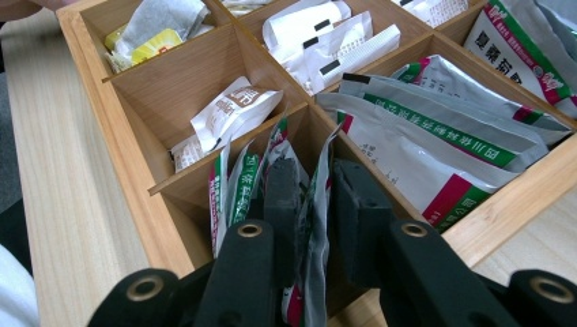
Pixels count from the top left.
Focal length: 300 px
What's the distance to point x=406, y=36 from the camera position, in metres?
Around 0.146m.

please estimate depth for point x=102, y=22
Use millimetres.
179mm, roughly.

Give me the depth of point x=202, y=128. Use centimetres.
It's roughly 17.8cm from the lens.

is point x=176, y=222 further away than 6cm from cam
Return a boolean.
True

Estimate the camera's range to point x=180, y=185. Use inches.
Its depth is about 4.4in.

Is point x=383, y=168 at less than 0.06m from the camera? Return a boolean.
False

